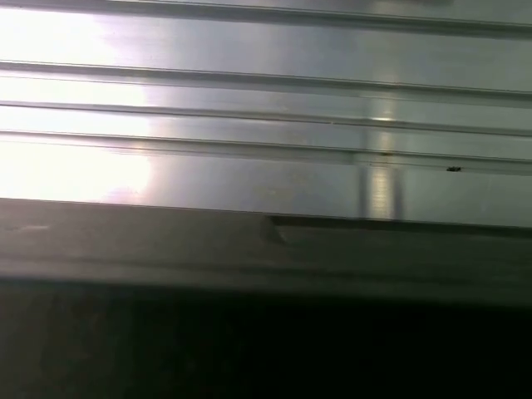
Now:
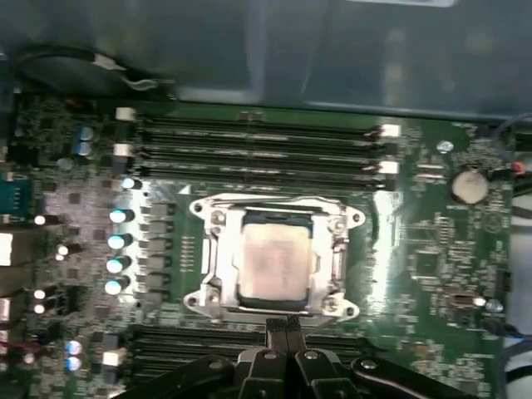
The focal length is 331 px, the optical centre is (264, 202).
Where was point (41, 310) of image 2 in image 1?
out of view
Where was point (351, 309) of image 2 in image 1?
out of view
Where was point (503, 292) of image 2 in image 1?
out of view
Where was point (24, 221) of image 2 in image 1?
out of view
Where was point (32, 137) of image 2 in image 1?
out of view
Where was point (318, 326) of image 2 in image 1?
out of view
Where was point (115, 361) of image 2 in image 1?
out of view
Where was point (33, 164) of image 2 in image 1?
out of view
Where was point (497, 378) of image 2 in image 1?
out of view
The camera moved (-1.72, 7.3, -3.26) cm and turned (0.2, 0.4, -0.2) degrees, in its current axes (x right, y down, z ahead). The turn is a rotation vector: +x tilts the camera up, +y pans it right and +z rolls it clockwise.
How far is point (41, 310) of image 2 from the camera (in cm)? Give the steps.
In image 1: out of view, so can't triangulate
Estimated depth ~ 18.3 cm
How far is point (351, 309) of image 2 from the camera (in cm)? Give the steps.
In image 1: out of view, so can't triangulate
Estimated depth ~ 19.6 cm
